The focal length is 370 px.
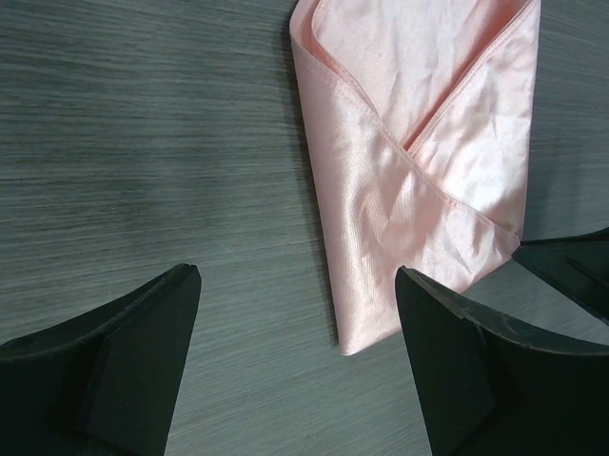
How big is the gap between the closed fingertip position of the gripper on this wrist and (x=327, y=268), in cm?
10.7

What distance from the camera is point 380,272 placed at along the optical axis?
0.848 feet

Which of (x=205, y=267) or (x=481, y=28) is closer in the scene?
(x=205, y=267)

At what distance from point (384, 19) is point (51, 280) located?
0.246 meters

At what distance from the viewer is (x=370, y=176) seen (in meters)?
0.241

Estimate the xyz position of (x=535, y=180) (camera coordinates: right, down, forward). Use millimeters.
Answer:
(231, -49, 371)

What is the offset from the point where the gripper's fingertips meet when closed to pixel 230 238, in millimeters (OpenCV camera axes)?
(-39, -13, 66)

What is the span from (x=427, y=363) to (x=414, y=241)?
6.73 inches

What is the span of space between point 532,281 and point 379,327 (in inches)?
9.26

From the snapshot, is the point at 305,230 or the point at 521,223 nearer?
the point at 305,230

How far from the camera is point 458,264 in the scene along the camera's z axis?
30.1 cm

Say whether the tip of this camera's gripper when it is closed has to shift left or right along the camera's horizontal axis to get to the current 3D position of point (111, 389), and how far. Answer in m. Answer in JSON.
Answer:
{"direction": "left", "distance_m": 0.039}

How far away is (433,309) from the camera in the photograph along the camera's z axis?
108 millimetres

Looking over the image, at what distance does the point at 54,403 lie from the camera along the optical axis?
0.204 ft

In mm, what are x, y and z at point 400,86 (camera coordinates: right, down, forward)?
(66, -100, 260)

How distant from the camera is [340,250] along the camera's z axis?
9.59 inches

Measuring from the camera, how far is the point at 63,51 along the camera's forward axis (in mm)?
161

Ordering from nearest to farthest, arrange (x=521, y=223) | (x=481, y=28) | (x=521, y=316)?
(x=481, y=28) < (x=521, y=223) < (x=521, y=316)

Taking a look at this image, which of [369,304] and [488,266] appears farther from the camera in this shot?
[488,266]

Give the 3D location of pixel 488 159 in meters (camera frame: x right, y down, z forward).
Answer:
(0.156, -0.060, 0.316)

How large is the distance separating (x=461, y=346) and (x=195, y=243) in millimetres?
153

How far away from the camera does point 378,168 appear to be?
244 millimetres

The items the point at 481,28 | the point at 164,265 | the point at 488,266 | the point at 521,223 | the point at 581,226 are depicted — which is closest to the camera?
the point at 164,265

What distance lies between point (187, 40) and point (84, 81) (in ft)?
0.174

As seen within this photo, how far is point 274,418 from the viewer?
0.253 meters

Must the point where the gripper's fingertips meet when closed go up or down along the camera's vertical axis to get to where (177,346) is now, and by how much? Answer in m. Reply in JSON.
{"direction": "down", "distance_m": 0.020}

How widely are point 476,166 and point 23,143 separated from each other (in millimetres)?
304
